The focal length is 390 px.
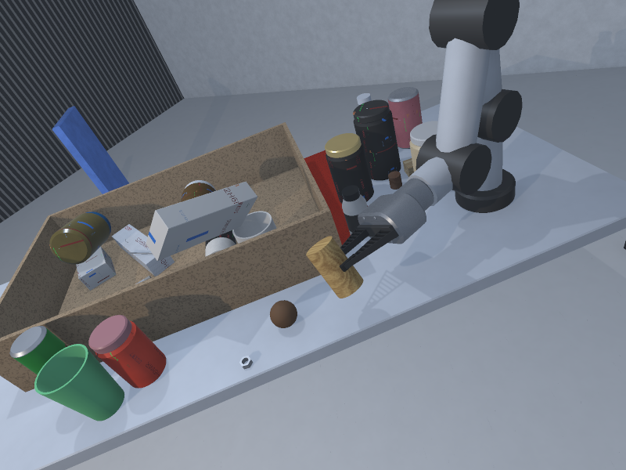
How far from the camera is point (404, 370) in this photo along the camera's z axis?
51.73 inches

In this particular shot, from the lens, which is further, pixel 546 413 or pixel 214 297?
pixel 546 413

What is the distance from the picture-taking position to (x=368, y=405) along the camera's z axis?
4.142ft

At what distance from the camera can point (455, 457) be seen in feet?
3.549

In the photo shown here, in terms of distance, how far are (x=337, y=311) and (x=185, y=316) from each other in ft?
0.849

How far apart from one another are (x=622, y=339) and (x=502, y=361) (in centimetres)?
35.4

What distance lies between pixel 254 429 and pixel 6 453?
84.2 cm

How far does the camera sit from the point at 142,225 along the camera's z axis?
97.2cm

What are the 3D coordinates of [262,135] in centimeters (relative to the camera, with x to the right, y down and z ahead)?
(-11.9, -23.3, 91.2)

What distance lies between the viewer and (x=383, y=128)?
2.472ft

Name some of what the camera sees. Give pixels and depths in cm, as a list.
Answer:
- cylinder (331,268): 51.6 cm
- ball (283,314): 58.2 cm
- box (96,269): 82.6 cm
- can (404,113): 83.9 cm

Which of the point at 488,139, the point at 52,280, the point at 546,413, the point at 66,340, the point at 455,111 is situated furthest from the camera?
the point at 546,413

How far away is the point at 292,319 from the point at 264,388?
95.0 cm

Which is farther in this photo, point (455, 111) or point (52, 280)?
point (52, 280)

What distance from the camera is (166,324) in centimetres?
65.5

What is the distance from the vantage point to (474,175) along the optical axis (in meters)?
0.570

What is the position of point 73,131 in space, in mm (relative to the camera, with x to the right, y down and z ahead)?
(-1191, -513, 1931)

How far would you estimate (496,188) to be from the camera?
2.151ft
